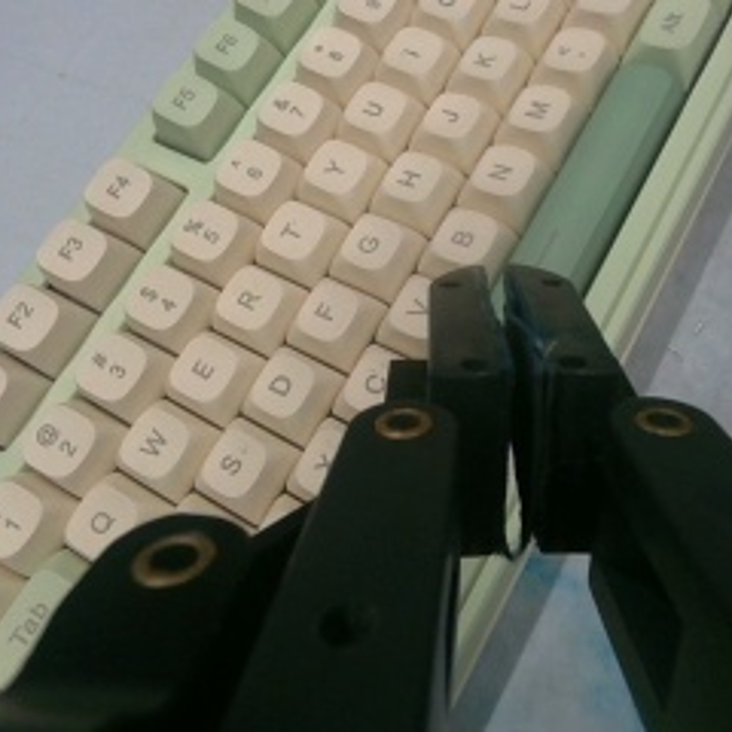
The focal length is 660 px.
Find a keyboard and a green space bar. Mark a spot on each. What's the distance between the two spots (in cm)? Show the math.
Keyboard: at (382, 144), depth: about 16.1 cm
Green space bar: at (571, 233), depth: about 14.3 cm
Offset in the image plane: about 5.0 cm
Depth offset = 16.1 - 14.3 = 1.8 cm
Straight-line distance = sqrt(offset in the image plane^2 + depth offset^2) = sqrt(5.0^2 + 1.8^2) = 5.3 cm
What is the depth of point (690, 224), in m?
0.170
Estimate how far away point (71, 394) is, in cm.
15.3
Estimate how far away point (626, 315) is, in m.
0.144
